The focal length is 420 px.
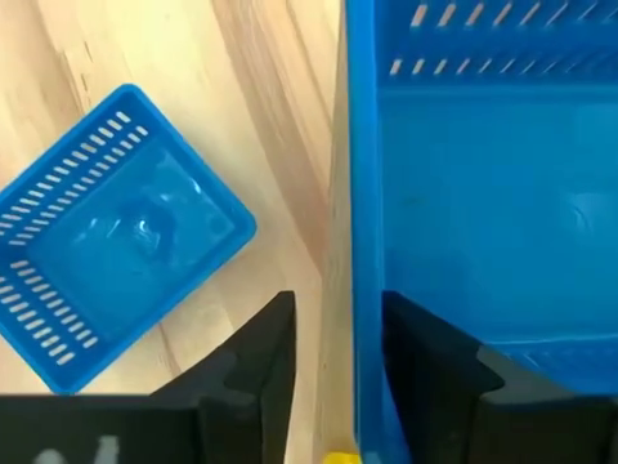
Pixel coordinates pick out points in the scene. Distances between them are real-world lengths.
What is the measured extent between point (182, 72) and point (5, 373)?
0.25 m

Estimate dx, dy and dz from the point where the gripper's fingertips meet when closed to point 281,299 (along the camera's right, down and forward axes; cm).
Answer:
(-1.6, -0.4, -1.0)

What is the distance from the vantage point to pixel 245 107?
29.3cm

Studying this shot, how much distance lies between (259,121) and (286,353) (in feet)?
0.78

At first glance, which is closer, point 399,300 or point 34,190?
point 399,300

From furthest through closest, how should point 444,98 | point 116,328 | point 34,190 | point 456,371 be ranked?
point 116,328 → point 34,190 → point 444,98 → point 456,371

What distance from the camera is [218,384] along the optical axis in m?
0.06

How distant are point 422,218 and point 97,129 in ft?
0.62

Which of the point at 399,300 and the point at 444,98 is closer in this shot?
the point at 399,300

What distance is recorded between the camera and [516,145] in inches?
7.80

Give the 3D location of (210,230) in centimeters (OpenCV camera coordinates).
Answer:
(-6.8, -0.1, 28.9)

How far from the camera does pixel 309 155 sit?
0.30 m

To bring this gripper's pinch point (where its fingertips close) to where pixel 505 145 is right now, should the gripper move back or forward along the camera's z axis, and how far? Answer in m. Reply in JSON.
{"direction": "forward", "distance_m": 0.089}

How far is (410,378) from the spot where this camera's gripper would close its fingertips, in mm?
29

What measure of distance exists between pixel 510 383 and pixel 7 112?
346 millimetres

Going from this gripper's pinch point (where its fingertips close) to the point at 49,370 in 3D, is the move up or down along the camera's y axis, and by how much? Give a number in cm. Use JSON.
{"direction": "down", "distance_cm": 6.0}

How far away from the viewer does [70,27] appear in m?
0.29

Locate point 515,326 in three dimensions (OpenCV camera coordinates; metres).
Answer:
(0.098, 0.045, 0.197)

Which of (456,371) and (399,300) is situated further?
(399,300)

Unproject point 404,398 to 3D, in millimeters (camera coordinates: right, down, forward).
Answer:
(20, 35, 87)

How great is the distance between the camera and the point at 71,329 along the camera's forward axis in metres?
0.27

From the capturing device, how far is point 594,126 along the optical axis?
200 mm

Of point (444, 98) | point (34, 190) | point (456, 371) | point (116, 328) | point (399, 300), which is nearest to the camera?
point (456, 371)

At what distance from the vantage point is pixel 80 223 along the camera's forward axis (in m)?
0.29

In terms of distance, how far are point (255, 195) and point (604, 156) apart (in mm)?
203

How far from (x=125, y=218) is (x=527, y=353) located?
0.26 m

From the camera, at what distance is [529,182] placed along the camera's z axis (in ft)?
0.65
